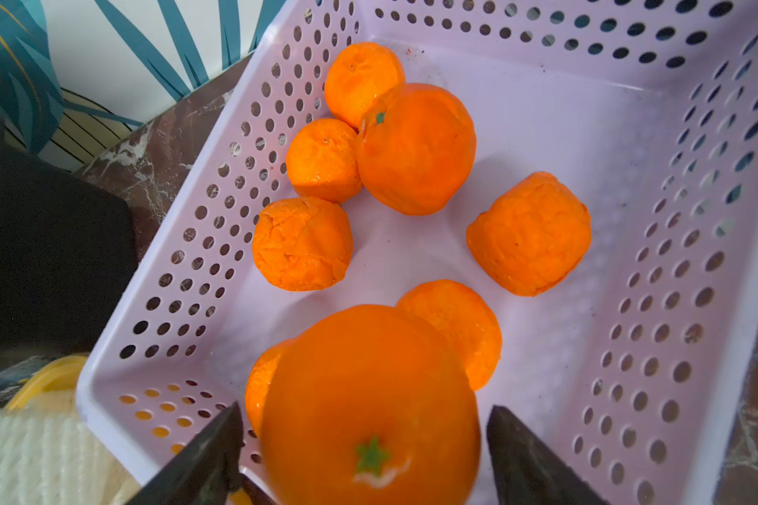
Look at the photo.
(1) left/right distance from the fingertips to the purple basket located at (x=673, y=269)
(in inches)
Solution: For the purple basket located at (x=673, y=269): 6 inches to the right.
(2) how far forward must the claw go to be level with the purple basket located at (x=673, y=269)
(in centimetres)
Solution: 6 centimetres in the pointing direction.
